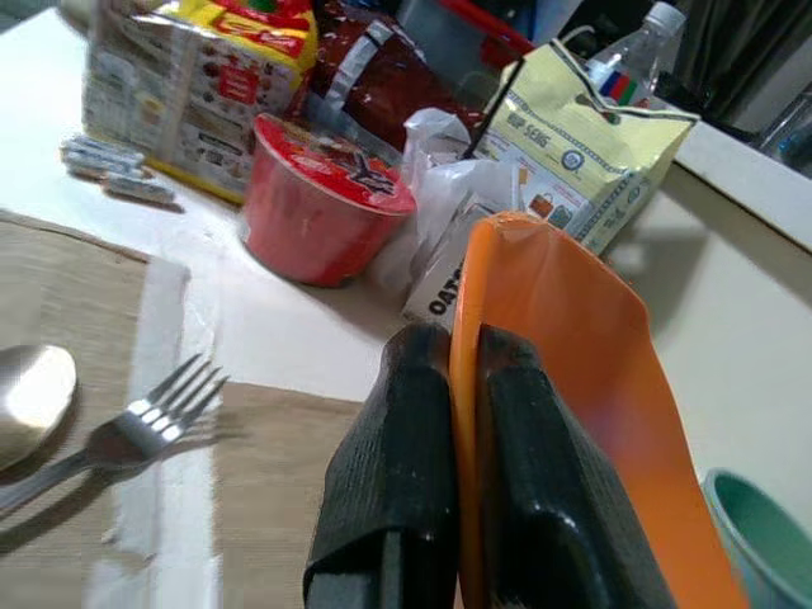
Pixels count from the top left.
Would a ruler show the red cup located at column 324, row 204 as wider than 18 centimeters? no
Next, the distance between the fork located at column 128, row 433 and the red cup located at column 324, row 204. approximately 16.8 centimeters
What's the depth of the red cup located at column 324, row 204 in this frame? approximately 31.7 centimeters
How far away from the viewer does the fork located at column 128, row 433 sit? approximately 21.5 centimeters
